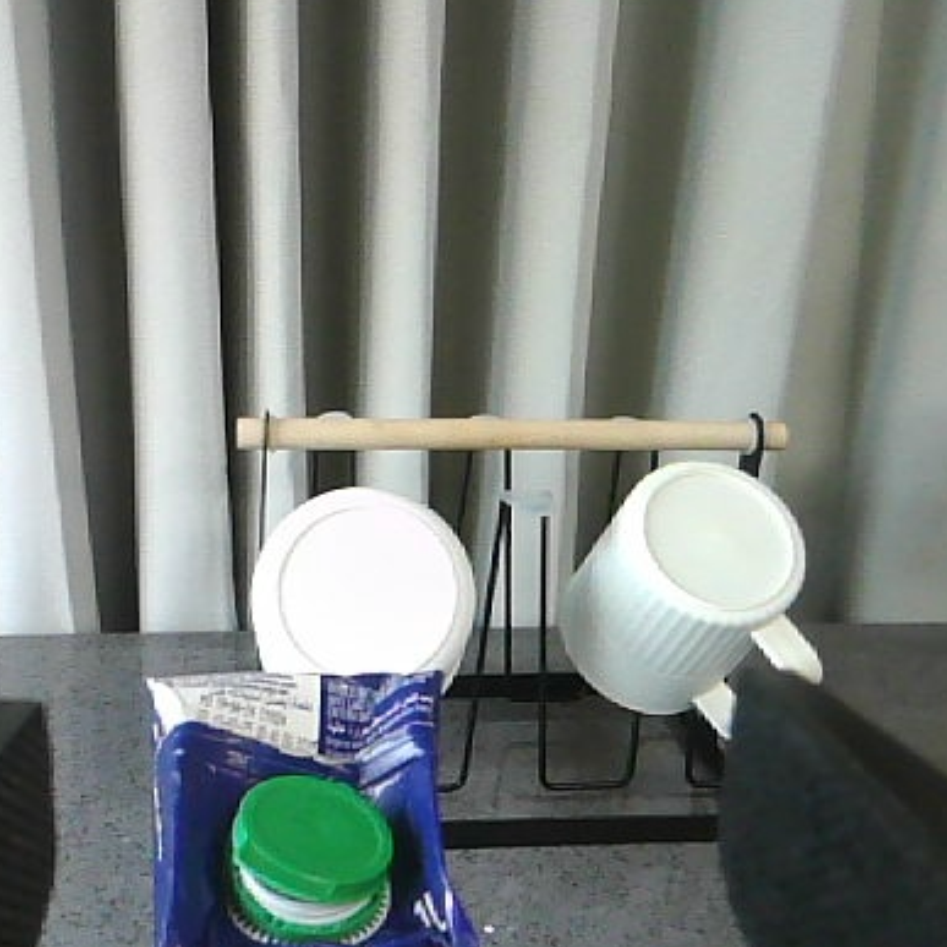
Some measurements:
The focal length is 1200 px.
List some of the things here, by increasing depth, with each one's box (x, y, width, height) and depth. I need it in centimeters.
green bottle cap: [230, 776, 162, 129]; 22.4 cm
white mug: [250, 487, 225, 201]; 45.6 cm
white mug: [558, 462, 264, 275]; 48.2 cm
black dish rack: [240, 414, 548, 435]; 64.8 cm

